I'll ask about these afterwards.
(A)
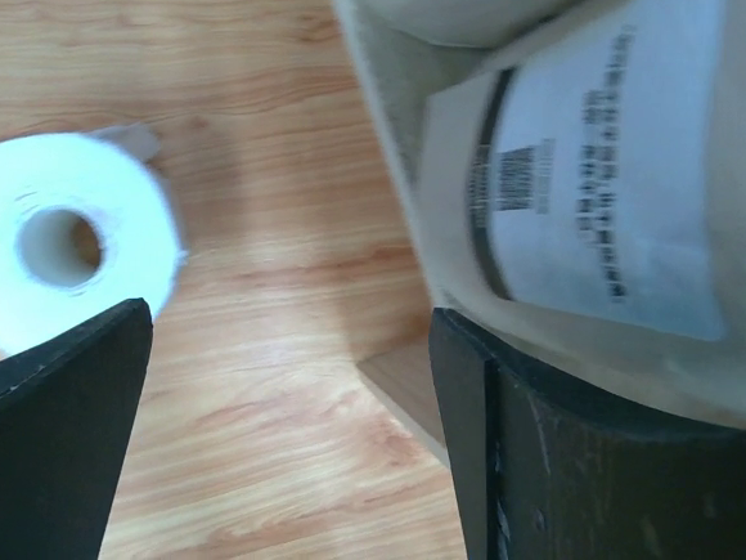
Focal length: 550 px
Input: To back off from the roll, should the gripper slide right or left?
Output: Right
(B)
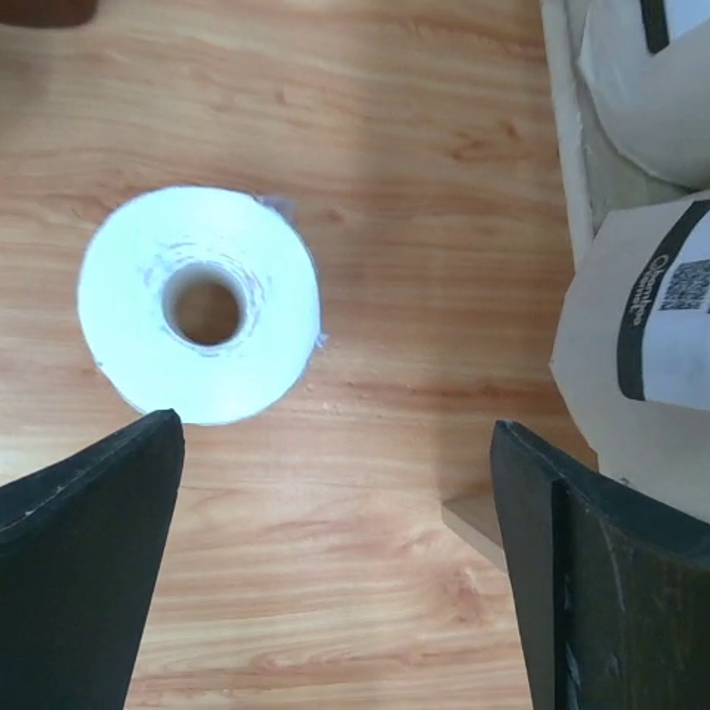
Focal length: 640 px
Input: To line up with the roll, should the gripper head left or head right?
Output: Left
